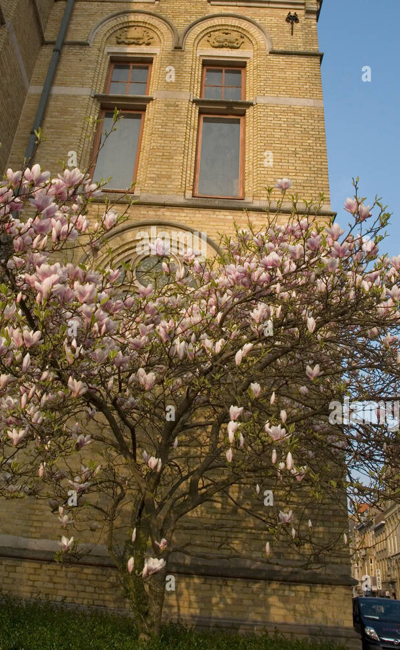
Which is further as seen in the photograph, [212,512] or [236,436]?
[212,512]

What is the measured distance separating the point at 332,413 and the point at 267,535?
3.13 meters

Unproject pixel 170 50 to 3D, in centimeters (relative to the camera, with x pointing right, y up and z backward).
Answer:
(-70, 666, -1287)

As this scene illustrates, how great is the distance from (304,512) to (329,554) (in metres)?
0.71

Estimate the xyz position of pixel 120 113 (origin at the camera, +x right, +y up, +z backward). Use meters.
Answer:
(-1.82, 4.86, -12.28)

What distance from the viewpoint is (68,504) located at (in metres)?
5.99

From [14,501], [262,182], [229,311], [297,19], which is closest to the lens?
[229,311]

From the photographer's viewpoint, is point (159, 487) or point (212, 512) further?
point (212, 512)

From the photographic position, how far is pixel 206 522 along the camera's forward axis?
28.8ft

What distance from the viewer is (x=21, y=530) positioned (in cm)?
864

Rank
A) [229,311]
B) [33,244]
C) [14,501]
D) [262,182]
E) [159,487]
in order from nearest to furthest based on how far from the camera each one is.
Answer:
[33,244], [229,311], [159,487], [14,501], [262,182]

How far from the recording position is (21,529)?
8.64m

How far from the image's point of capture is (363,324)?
607 cm

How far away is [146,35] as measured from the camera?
43.2 feet

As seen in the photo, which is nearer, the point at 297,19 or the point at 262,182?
the point at 262,182

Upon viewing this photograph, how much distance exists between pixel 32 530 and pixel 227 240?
546 centimetres

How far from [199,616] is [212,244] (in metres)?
6.07

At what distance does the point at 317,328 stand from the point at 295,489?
5.62ft

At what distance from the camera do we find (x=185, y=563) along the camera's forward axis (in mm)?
8463

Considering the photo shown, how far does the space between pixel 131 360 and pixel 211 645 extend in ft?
11.3

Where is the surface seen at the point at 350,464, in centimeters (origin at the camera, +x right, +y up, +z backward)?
(180, -167, -697)

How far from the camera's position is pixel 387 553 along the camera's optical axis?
71416mm

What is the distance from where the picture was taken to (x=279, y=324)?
228 inches
